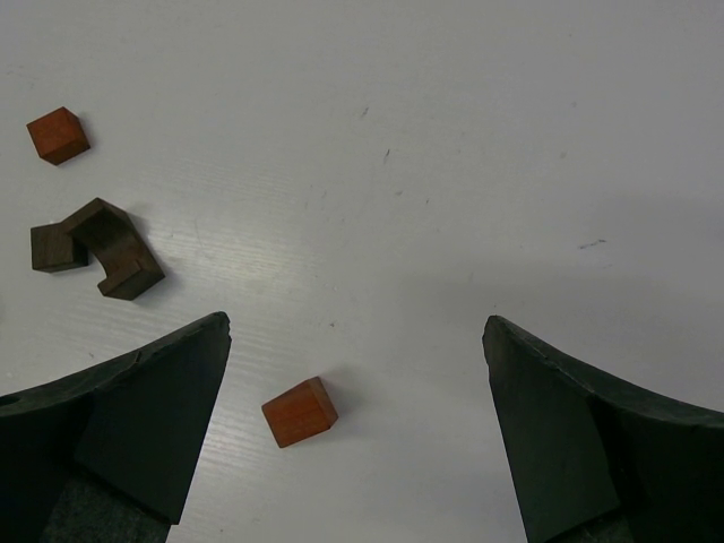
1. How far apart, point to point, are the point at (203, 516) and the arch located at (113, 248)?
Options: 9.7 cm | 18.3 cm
18.3 cm
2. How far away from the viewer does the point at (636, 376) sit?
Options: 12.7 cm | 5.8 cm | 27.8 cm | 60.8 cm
27.8 cm
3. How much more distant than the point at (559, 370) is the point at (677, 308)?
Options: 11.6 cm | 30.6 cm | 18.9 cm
18.9 cm
